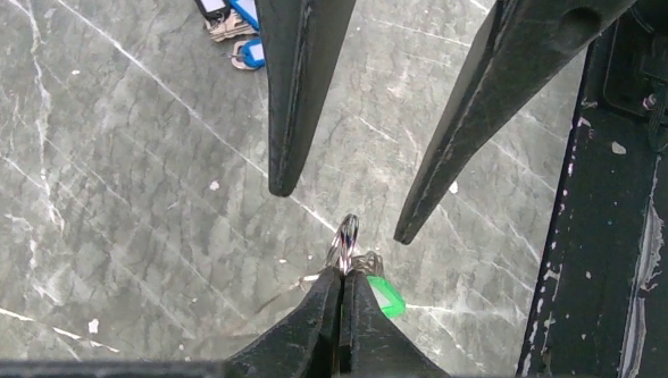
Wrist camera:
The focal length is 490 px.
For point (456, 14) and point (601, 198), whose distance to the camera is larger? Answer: point (456, 14)
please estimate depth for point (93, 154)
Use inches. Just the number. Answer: 13.2
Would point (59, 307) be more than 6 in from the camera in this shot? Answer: Yes
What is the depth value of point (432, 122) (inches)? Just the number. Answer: 13.9
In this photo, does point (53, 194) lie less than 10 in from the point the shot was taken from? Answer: No
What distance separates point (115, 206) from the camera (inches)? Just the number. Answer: 12.8
